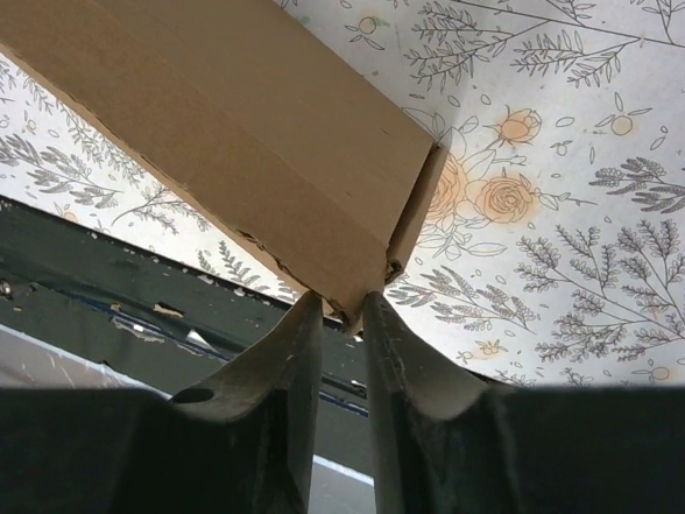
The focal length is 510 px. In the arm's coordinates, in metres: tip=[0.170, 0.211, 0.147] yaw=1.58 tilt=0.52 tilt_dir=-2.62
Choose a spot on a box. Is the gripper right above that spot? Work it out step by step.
Box: at (149, 36)
Going straight down, the gripper lands at: (342, 301)
Error right in the image: about -0.063 m
Error up in the image: about 0.074 m
Image right, in the arm's axes = (cos(yaw), sin(yaw)) = (cos(1.58), sin(1.58)) = (-0.009, 1.000)
Image up, in the arm's axes = (-sin(yaw), cos(yaw)) = (-1.000, -0.009)
Move = error right * image right + error up * image up = -0.063 * (-0.009, 1.000) + 0.074 * (-1.000, -0.009) = (-0.073, -0.064) m
Target = tip + move = (0.170, 0.211) + (-0.073, -0.064) = (0.097, 0.147) m
Length of the move = sqrt((-0.073)^2 + (-0.064)^2) = 0.097 m
Lined up (within 0.02 m)? 0.097 >= 0.02, so no
